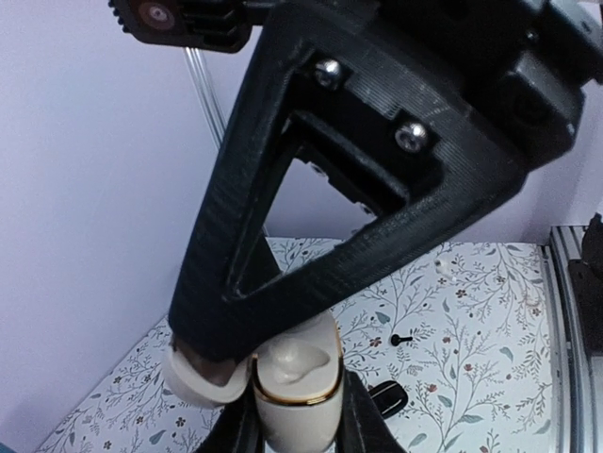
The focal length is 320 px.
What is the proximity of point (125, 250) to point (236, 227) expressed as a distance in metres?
0.606

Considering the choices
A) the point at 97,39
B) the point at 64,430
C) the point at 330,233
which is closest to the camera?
the point at 64,430

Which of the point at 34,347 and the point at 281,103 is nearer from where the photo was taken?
the point at 281,103

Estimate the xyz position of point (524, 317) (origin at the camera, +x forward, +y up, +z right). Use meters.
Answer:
(0.376, -0.139, 0.330)

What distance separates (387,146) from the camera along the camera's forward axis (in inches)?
2.55

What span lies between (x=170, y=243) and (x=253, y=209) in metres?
0.657

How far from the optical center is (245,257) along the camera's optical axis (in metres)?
0.067

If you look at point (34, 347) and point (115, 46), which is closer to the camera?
point (34, 347)

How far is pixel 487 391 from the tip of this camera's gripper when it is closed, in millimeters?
350

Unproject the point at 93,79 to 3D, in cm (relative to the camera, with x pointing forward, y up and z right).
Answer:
(49.0, 27.3, -39.3)

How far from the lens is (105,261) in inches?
20.93

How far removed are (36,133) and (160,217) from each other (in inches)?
12.36

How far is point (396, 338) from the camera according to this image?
1.389ft

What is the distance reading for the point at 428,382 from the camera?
13.84 inches

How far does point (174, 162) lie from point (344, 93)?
681 millimetres

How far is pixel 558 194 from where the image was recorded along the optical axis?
47.5 cm

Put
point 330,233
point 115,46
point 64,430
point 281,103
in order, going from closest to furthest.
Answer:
1. point 281,103
2. point 64,430
3. point 115,46
4. point 330,233

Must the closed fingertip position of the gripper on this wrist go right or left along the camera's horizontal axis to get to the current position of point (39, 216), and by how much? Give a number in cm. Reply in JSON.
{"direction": "left", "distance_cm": 43.9}

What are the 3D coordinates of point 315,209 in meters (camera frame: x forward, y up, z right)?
(0.772, 0.032, 0.040)

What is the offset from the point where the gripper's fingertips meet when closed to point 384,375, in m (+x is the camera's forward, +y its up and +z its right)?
(0.292, -0.152, 0.115)

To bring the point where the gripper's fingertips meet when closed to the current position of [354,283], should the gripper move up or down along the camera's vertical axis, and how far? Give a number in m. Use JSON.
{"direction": "up", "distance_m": 0.040}

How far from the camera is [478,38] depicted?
4.9 centimetres

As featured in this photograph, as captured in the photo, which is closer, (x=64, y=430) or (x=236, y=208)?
(x=236, y=208)

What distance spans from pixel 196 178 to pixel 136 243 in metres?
0.215

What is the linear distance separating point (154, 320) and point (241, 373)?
64.3 centimetres

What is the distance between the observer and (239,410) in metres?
0.067

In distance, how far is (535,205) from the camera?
50.7 centimetres
